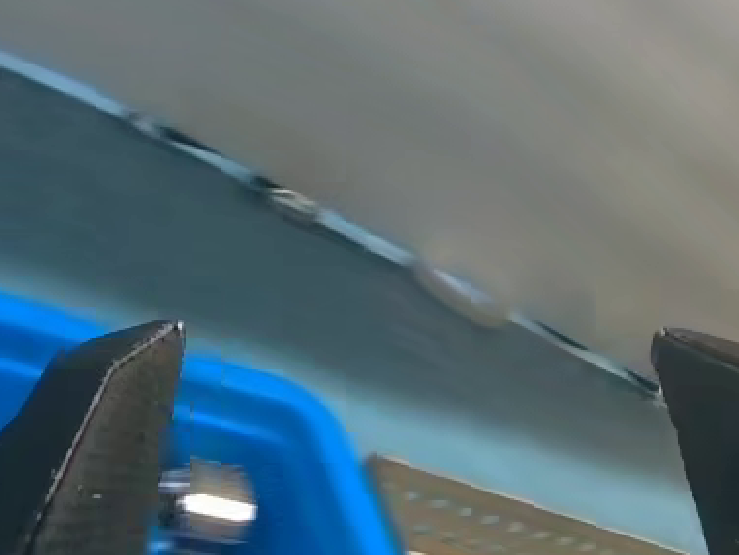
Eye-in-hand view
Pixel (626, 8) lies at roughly 22.9 in from the camera.
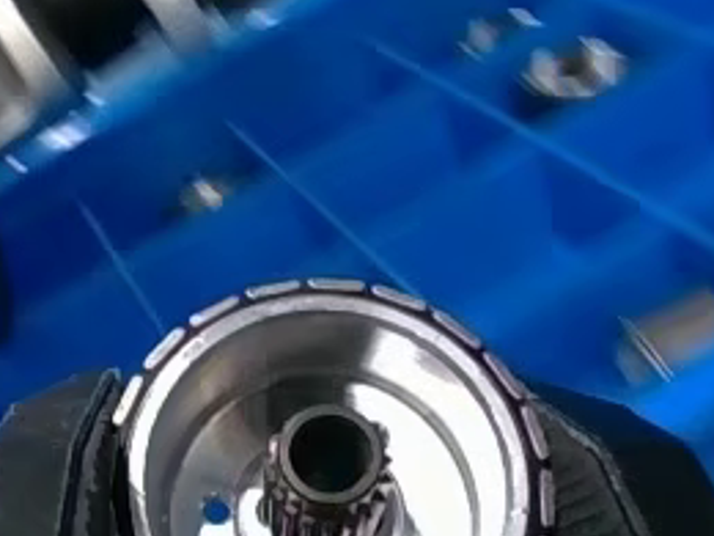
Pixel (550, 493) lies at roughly 3.3 in from the camera.
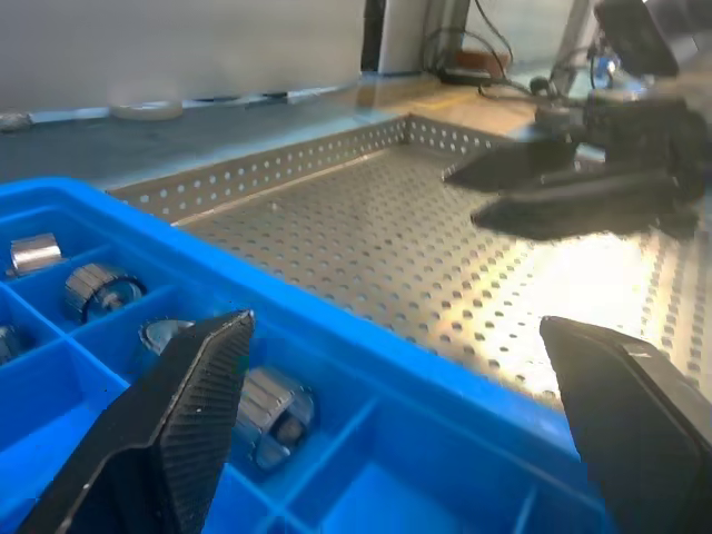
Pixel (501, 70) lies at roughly 40.8 in from the camera.
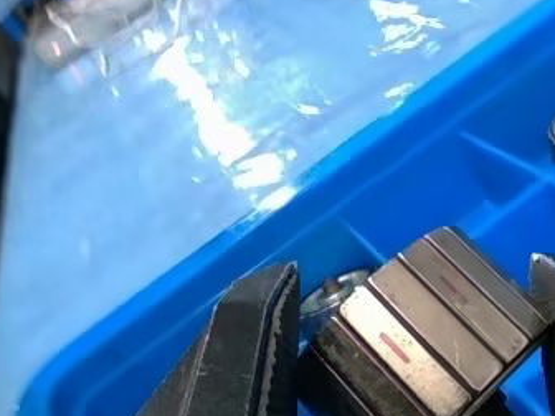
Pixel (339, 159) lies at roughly 8.4 in from the camera.
